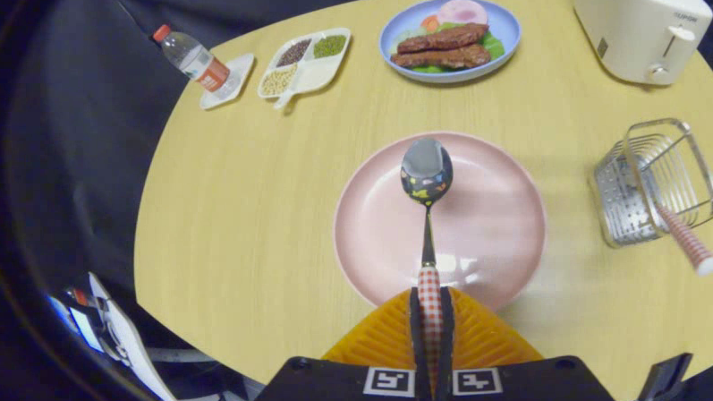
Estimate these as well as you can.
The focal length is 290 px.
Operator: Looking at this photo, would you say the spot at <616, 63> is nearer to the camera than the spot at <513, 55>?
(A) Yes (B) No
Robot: A
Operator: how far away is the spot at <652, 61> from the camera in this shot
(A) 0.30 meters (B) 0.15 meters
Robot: B
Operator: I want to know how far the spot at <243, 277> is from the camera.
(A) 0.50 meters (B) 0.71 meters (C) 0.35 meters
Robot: C
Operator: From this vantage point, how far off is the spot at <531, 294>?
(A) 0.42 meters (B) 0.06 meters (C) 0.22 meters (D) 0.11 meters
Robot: C
